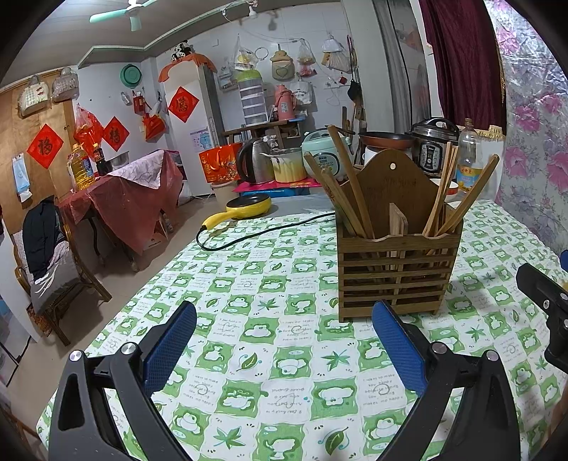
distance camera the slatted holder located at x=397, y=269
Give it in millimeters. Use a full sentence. The slatted holder located at x=397, y=269 appears at a camera distance of 213 mm.
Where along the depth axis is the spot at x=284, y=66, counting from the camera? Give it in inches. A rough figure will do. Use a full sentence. Relative to the camera, the spot at x=284, y=66 sits at a depth of 69 in.
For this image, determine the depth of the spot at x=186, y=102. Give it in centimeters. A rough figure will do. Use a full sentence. From the viewpoint of this photo, the spot at x=186, y=102 is 186 cm away.
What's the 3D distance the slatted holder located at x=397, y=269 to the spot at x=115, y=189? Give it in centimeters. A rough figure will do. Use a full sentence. A string stretched from the slatted holder located at x=397, y=269 to the spot at x=115, y=189 would measure 155 cm.
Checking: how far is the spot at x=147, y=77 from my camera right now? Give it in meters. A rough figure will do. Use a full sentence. Along the camera's viewing axis, the spot at x=147, y=77 is 1.86 m out.
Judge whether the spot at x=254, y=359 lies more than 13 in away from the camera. no
